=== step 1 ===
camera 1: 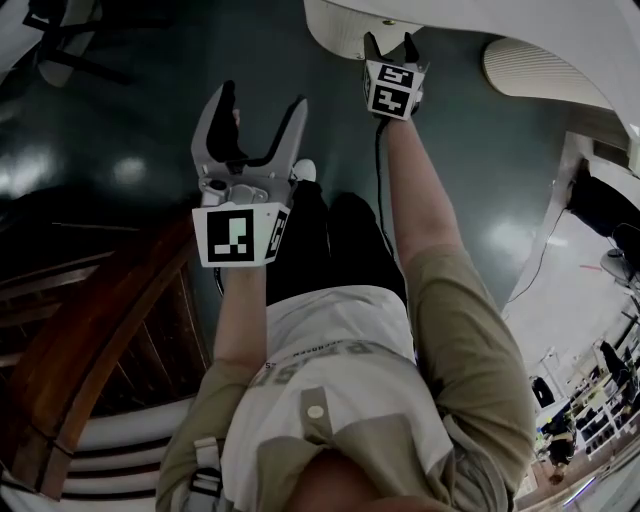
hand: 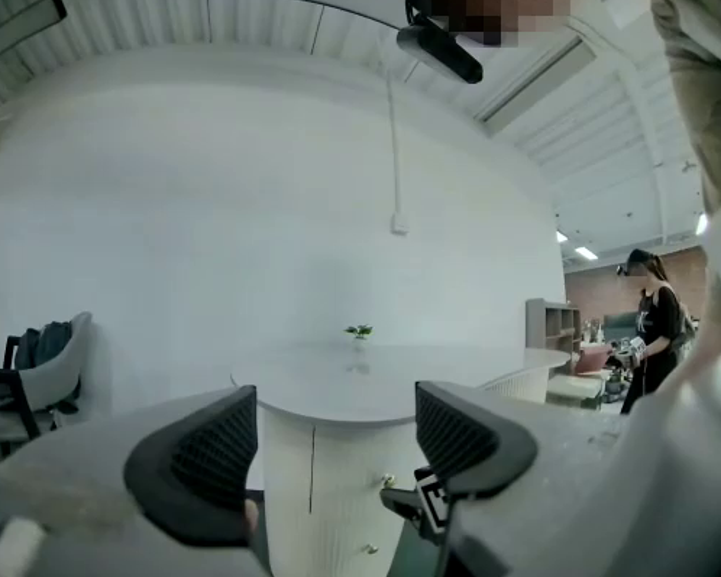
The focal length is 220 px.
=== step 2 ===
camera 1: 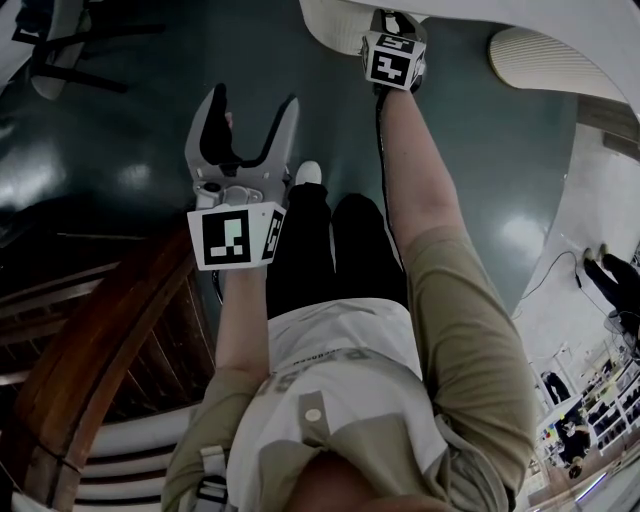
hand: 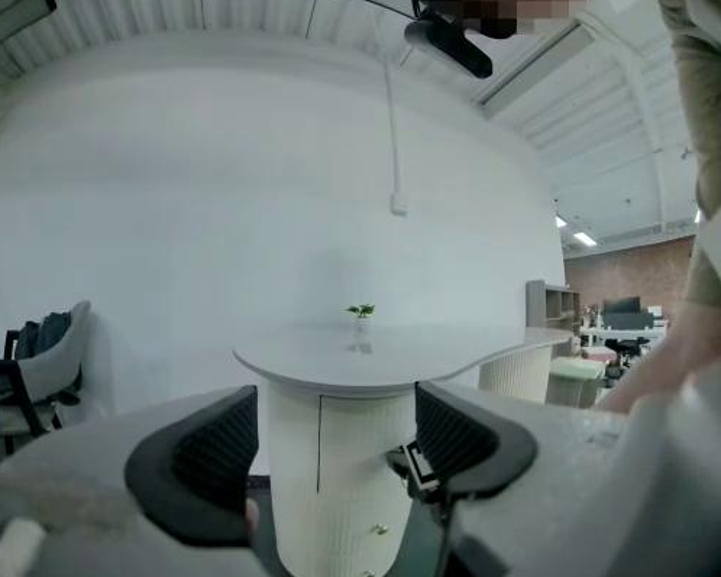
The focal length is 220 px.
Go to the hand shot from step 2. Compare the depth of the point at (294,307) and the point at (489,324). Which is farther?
point at (489,324)

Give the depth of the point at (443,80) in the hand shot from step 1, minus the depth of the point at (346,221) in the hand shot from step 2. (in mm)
269

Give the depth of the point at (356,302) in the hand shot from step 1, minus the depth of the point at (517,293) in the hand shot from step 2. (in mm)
-432

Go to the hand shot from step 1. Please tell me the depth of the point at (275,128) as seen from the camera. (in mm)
833

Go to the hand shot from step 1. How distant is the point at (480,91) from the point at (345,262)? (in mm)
1734

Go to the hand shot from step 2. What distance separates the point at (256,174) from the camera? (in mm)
756

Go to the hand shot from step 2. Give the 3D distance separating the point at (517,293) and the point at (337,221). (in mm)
1284

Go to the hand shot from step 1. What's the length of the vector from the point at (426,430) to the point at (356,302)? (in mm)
804

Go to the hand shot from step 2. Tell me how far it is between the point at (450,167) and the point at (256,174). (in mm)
1096

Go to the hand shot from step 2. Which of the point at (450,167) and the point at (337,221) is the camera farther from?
point at (450,167)

